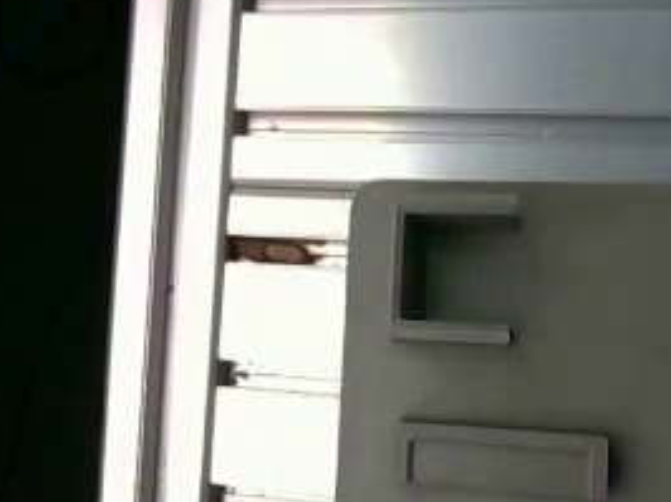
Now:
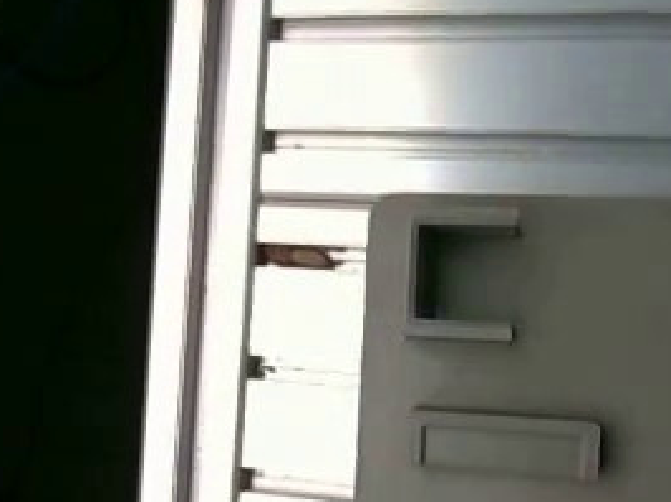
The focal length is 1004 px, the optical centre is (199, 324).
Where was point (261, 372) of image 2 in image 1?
[232, 378]
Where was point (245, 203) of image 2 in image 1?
[215, 191]
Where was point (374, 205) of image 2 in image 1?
[356, 193]
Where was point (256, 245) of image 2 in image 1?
[226, 238]
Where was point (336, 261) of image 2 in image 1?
[315, 255]
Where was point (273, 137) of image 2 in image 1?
[246, 118]
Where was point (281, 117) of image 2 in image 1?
[254, 96]
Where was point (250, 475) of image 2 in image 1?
[221, 492]
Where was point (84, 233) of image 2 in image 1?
[68, 231]
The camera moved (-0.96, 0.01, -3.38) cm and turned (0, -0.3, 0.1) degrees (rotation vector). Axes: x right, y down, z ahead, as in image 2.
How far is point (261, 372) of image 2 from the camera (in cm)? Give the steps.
Match in image 1: (232, 378)
Lens distortion: small
Corrected for the turn = (232, 378) rotated by (0, 0.3, -0.1) degrees = (237, 378)
Parallax in x = 237 - 261 = -24 px
Pixels from centre = 237 - 199 = 38 px
Depth = (focal length * move right - pixels from centre * move ahead) / parallax = (1004 * (-0.96) - 38 * (-3.38)) / (-24) = (-963.84 - (-128.44)) / (-24) = -835.4 / (-24) = 34.8 cm
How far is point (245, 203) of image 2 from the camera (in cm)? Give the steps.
Match in image 1: (215, 191)
Lens distortion: small
Corrected for the turn = (215, 191) rotated by (0, 0.3, -0.1) degrees = (220, 191)
Parallax in x = 220 - 245 = -25 px
Pixels from centre = 220 - 199 = 21 px
Depth = (focal length * move right - pixels from centre * move ahead) / parallax = (1004 * (-0.96) - 21 * (-3.38)) / (-25) = (-963.84 - (-70.98)) / (-25) = -892.86 / (-25) = 35.7 cm
